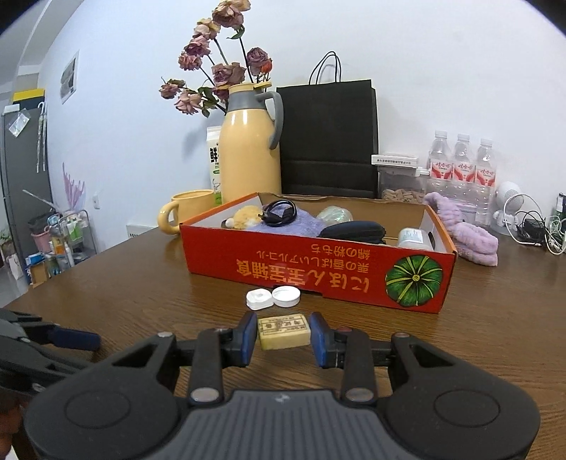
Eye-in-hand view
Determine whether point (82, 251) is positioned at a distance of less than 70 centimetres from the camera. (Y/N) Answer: N
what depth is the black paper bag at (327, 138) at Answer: 57.4 centimetres
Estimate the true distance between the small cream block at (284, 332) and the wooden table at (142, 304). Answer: 22.3 centimetres
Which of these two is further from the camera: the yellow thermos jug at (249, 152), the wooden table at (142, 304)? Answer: the yellow thermos jug
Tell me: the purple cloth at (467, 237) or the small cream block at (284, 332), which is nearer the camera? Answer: the small cream block
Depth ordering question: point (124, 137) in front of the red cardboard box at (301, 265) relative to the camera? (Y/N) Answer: N
